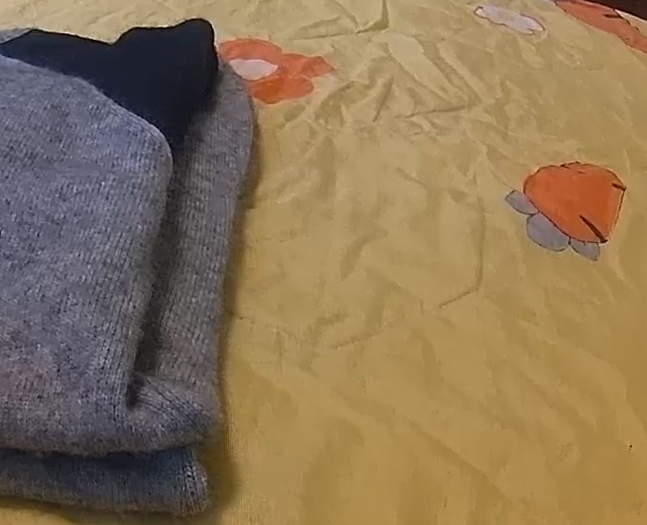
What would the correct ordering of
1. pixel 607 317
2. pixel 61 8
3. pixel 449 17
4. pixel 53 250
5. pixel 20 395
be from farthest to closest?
pixel 449 17 > pixel 61 8 > pixel 607 317 > pixel 53 250 > pixel 20 395

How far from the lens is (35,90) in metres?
0.243

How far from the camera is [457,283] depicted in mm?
252

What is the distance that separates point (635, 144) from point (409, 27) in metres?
0.185

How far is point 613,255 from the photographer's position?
11.28 inches

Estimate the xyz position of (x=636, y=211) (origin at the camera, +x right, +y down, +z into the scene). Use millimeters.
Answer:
(153, -31, 322)

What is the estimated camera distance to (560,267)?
0.892ft

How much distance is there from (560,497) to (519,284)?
9.3 cm

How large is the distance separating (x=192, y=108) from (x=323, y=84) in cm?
13.0

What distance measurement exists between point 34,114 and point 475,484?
0.607 ft

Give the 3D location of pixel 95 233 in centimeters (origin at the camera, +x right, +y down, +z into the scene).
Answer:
(-6.0, -0.9, 18.3)

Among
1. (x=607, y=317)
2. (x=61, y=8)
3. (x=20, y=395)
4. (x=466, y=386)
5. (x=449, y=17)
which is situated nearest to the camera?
(x=20, y=395)

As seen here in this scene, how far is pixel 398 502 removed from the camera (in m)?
0.173

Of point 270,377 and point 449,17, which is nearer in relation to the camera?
point 270,377

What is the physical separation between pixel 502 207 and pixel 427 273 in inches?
2.61

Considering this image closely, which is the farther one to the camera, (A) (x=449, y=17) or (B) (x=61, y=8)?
(A) (x=449, y=17)

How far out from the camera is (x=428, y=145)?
13.22 inches

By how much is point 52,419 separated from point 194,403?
0.106 feet

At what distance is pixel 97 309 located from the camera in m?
0.162

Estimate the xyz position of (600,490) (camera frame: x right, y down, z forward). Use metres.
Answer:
(0.082, 0.059, 0.185)

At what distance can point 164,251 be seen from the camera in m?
0.211

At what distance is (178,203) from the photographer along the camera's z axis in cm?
22.9

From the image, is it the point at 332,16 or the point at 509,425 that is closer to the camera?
the point at 509,425
